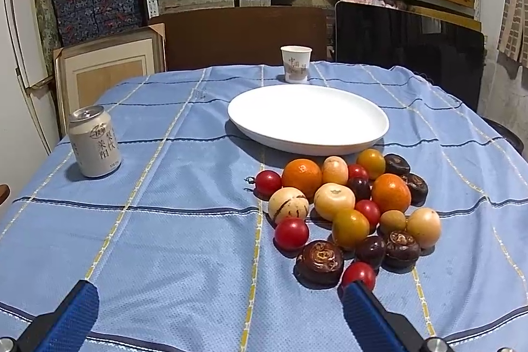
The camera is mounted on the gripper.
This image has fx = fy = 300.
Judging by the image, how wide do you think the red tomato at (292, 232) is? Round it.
0.03 metres or so.
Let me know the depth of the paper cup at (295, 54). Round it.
I'd estimate 0.60 metres.
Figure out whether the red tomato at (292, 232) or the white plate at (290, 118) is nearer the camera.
The red tomato, it seems.
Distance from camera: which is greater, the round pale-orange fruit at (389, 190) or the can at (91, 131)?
Looks like the can.
